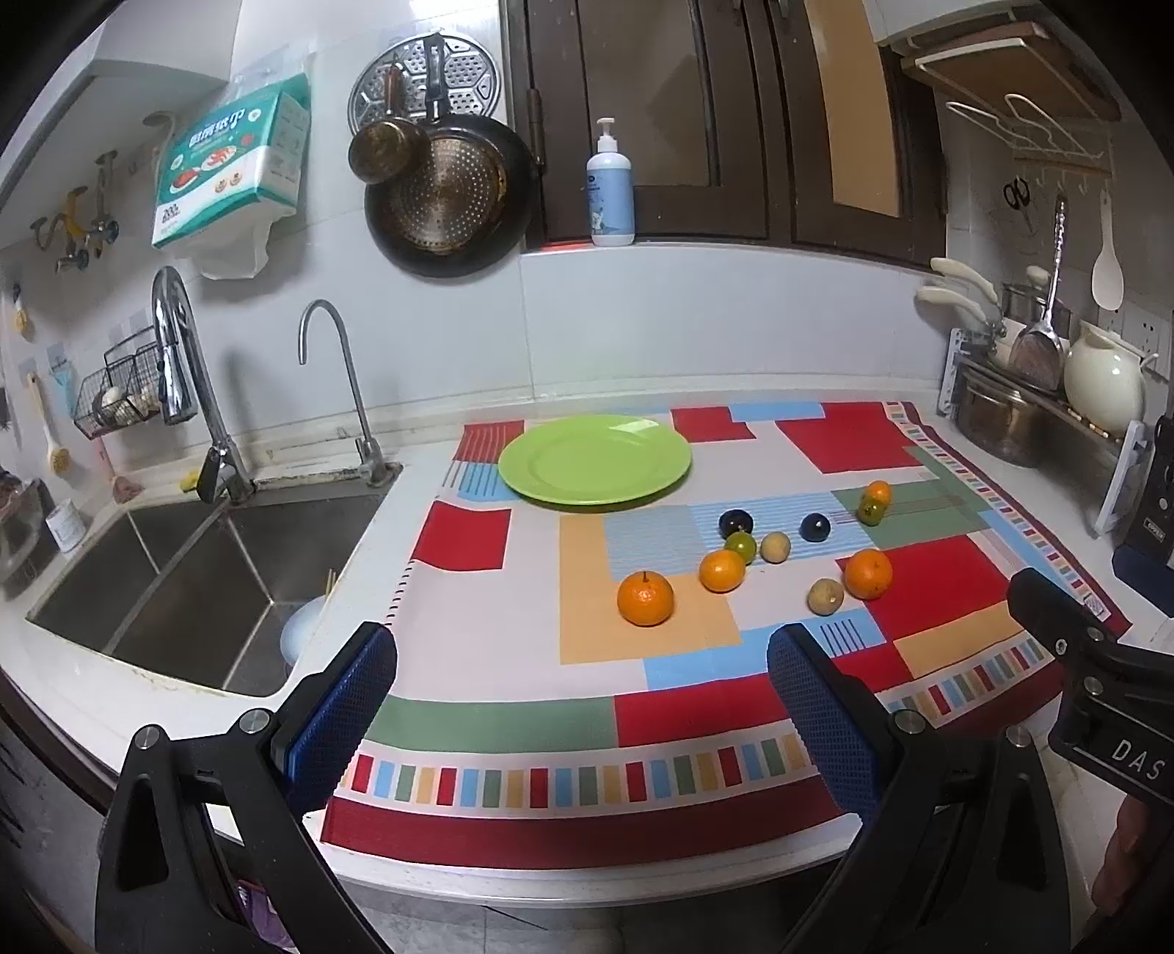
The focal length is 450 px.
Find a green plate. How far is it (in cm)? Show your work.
Position in the image: (588, 459)
Edge pixels: (499, 464), (690, 456)
Apparent size = √((690 − 499)² + (464 − 456)²) = 191 px
True size ≈ 21.4 cm
Depth = focal length × true size / apparent size = 450 × 21.4 / 191 = 50.4 cm
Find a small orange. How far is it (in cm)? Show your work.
Position in the image: (646, 594)
Edge pixels: (616, 598), (673, 598)
Apparent size = 673 − 616 = 57 px
True size ≈ 4.0 cm
Depth = focal length × true size / apparent size = 450 × 4.0 / 57 = 31.6 cm
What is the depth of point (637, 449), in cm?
53.2
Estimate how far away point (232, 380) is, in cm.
56.3
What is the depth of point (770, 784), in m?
0.193
